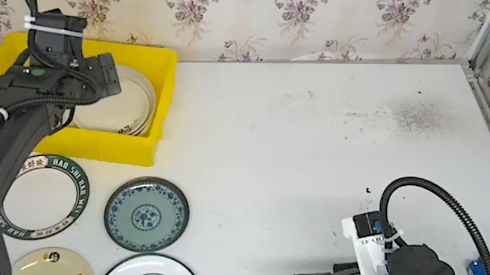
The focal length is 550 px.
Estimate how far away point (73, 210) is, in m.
0.98
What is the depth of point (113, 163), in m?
1.07
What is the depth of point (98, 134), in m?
1.07
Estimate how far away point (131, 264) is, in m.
0.91
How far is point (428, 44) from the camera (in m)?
1.27
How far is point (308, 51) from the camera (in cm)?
128.0
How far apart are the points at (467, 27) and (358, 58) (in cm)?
24.5
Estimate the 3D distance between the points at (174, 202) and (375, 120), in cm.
45.8
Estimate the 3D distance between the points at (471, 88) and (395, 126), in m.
0.24
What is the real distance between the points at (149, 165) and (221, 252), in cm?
21.8
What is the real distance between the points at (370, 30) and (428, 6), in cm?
13.0
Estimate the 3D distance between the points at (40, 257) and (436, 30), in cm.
96.3
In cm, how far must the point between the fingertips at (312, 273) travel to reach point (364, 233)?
12.9
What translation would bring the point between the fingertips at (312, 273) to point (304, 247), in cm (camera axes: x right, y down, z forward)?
1.4, -0.3, 14.7
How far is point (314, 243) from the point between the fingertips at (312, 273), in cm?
15.1
